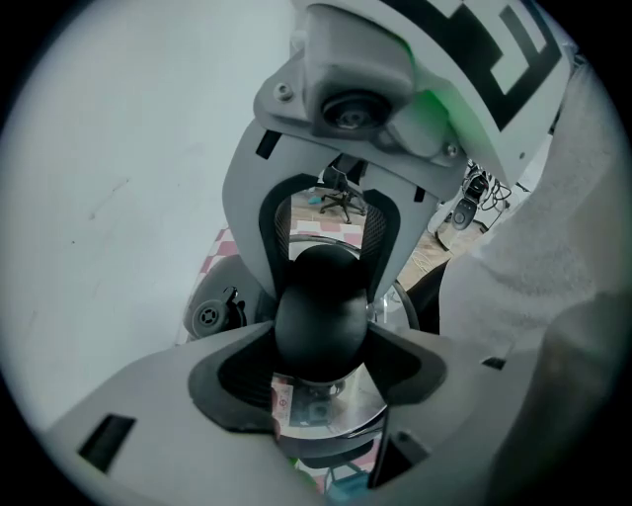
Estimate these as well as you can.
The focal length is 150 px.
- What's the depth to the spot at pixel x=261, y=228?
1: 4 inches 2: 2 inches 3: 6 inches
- 1
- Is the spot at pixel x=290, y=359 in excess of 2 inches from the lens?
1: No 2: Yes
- 2
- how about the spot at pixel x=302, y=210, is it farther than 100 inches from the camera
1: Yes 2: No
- 2
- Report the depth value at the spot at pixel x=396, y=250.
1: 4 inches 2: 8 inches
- 1
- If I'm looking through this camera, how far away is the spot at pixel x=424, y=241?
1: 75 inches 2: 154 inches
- 1
